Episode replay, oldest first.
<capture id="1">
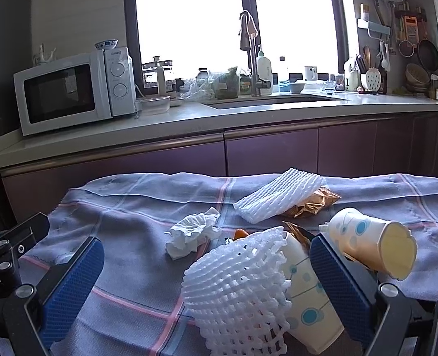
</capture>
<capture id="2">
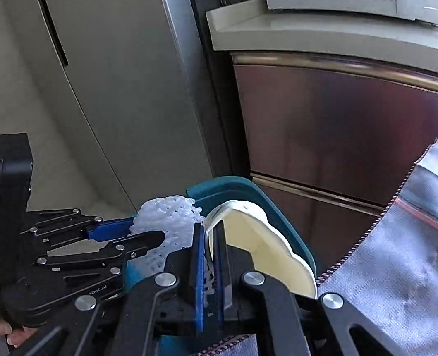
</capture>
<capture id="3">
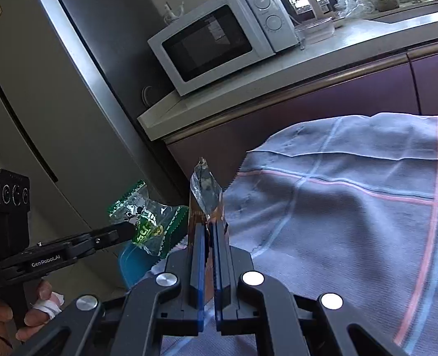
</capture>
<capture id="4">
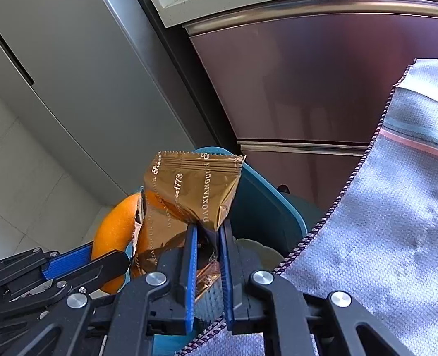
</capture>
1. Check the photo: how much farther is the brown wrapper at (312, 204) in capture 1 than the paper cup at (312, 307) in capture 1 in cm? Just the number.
17.8
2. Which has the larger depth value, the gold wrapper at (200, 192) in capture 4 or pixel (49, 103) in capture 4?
pixel (49, 103) in capture 4
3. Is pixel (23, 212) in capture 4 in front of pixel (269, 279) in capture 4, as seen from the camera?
No.
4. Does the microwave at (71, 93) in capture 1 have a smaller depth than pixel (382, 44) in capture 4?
No.
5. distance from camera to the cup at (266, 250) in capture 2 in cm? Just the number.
13.5
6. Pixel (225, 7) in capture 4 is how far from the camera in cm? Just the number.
35.2
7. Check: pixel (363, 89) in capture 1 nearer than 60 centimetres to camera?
No.
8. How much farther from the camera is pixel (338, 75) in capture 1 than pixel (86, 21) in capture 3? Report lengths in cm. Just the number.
86.6
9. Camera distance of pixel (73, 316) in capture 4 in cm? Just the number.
5.6
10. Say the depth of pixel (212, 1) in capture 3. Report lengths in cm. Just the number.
61.0
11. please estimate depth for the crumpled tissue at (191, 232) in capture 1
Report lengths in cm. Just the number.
26.0
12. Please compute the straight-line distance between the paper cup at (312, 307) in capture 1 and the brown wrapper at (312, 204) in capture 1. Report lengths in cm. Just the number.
19.6
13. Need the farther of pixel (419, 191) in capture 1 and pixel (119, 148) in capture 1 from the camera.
pixel (119, 148) in capture 1
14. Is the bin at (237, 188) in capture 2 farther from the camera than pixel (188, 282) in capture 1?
Yes.
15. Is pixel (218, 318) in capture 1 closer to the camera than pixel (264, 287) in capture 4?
No.
